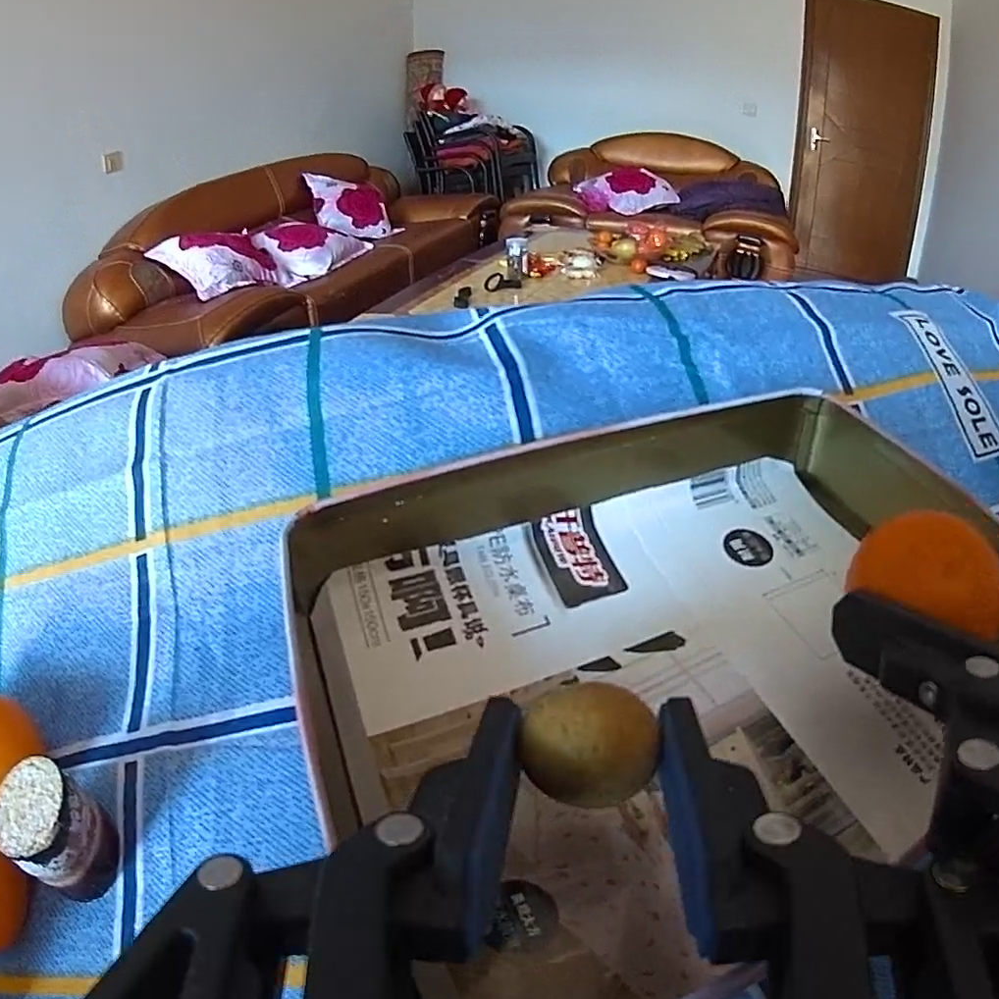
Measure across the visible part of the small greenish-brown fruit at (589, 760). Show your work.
True size ≈ 2.5 cm
Endpoints: (589, 681), (589, 809)
Size in the image = 809 - 681 = 128 px
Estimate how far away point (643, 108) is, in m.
3.02
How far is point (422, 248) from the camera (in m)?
2.28
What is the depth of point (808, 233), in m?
3.41
